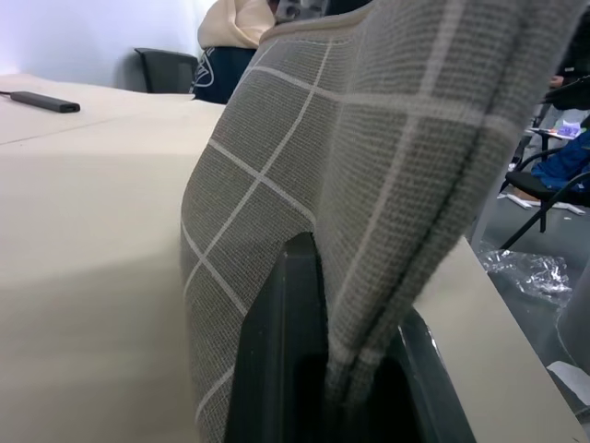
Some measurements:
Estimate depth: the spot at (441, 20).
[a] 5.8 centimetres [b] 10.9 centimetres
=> a
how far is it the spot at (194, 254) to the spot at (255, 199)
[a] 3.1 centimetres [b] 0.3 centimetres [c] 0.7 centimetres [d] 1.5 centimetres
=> a
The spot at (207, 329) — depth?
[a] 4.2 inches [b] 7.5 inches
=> a
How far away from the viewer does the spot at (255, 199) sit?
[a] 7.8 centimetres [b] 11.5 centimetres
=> b
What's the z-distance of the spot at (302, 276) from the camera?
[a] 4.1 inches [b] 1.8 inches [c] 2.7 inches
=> c
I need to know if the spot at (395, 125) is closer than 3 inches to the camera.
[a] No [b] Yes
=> b
